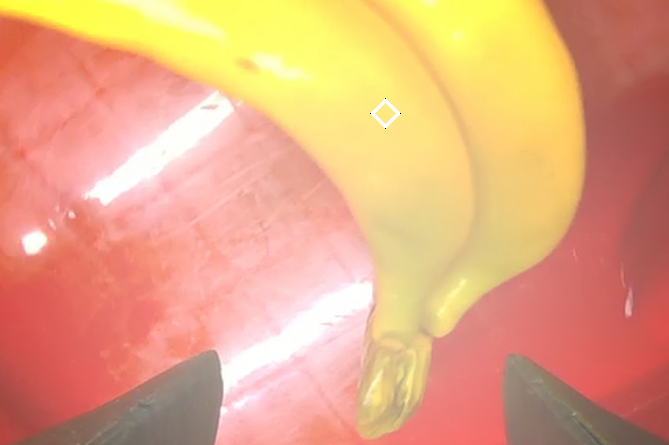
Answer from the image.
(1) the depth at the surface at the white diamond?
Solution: The distance from the camera to the surface at the white diamond is 14.2 centimeters.
